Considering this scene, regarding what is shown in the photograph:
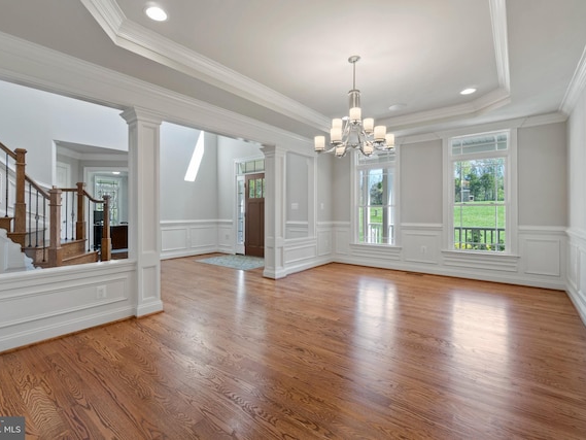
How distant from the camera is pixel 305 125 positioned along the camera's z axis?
15.4 feet

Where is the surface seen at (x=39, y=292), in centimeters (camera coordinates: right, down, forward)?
(-223, 64, 251)

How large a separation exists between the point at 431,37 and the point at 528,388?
2868mm

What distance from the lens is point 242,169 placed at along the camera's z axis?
8027 millimetres

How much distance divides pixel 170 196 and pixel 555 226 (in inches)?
298

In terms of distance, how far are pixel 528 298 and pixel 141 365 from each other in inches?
185

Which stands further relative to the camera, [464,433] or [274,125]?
[274,125]

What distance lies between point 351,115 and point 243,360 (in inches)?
96.5

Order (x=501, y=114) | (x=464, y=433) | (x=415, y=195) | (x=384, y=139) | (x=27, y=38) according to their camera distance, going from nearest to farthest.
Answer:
(x=464, y=433)
(x=27, y=38)
(x=384, y=139)
(x=501, y=114)
(x=415, y=195)

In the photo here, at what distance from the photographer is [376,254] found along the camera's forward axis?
6.05 metres

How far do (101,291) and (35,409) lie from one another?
1.37 meters

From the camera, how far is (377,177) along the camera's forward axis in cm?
612

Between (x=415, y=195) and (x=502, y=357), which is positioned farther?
(x=415, y=195)

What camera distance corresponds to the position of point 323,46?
282cm

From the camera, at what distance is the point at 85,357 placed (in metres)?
2.28

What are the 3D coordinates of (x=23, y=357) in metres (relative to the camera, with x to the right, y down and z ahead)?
(-2.15, 1.09, 2.26)

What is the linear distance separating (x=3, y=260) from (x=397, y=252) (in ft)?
20.7

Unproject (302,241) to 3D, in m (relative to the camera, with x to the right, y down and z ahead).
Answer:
(0.17, 0.42, 5.75)

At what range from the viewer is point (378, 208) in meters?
6.12

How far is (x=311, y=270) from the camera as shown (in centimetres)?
575

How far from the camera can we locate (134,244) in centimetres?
314

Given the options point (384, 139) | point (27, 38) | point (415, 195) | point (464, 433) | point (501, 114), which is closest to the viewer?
point (464, 433)

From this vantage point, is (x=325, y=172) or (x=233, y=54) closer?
(x=233, y=54)
